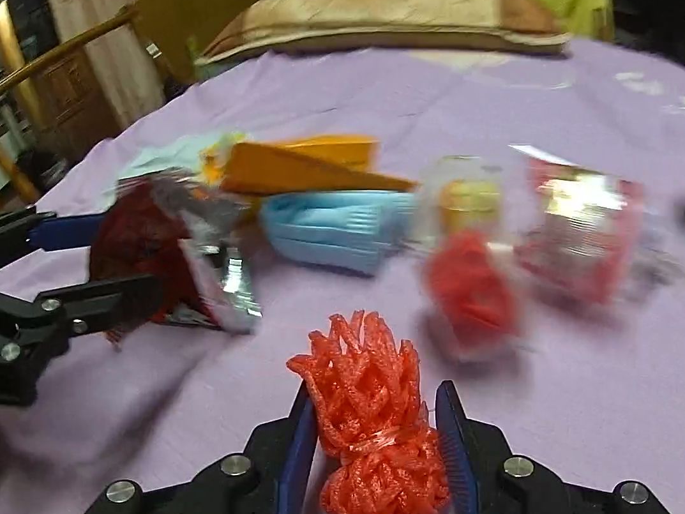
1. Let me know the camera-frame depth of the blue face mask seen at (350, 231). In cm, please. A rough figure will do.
18 centimeters.
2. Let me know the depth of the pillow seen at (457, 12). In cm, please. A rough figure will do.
46 centimeters.
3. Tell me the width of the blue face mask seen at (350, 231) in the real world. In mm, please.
37 millimeters.
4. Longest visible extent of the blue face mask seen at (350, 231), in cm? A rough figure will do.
7 centimeters.
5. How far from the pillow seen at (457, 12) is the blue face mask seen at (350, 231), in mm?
494 millimeters.
